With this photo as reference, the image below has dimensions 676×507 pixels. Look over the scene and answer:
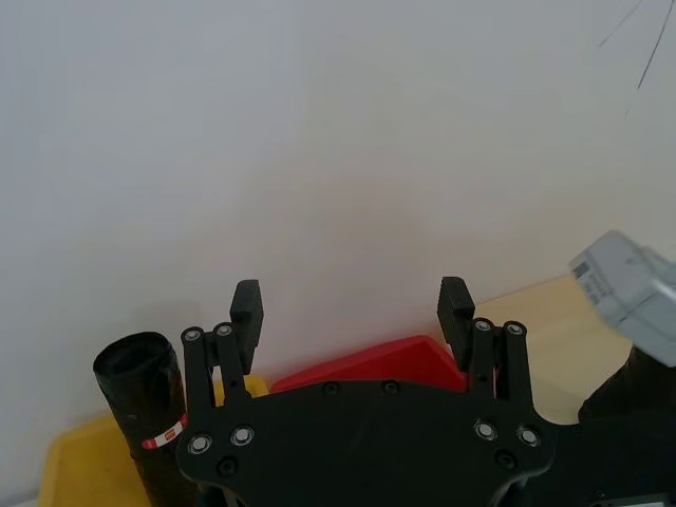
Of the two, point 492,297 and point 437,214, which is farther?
point 492,297

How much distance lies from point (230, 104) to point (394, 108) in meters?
0.13

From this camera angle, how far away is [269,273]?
0.35 metres

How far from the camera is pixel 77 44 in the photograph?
0.805 ft

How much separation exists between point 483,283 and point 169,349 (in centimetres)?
34.6

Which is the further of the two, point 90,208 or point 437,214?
point 437,214

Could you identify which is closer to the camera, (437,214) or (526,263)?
(437,214)

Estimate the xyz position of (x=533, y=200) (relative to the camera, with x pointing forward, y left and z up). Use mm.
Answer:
(455, -216, 60)

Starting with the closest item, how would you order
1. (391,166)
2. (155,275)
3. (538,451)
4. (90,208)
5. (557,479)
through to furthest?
(538,451) < (557,479) < (90,208) < (155,275) < (391,166)

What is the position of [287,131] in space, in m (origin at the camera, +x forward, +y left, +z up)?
(0.315, 0.037, 0.094)

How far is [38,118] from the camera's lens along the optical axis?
0.25 meters

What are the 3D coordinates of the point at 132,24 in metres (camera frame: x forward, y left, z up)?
(0.252, 0.125, 0.141)

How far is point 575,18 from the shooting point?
0.37 m

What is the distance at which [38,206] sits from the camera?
268 mm

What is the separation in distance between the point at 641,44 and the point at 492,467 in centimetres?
48.8

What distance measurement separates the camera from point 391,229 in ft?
1.29

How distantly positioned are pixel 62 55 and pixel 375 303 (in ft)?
1.04

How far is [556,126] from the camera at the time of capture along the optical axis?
1.366ft

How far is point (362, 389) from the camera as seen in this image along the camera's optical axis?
11.4 cm

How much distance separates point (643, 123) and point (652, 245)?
8.43 inches

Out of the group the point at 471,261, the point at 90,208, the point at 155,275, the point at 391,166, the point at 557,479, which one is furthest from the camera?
the point at 471,261

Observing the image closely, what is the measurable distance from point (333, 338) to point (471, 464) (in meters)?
0.33

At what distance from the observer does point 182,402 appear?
315 mm
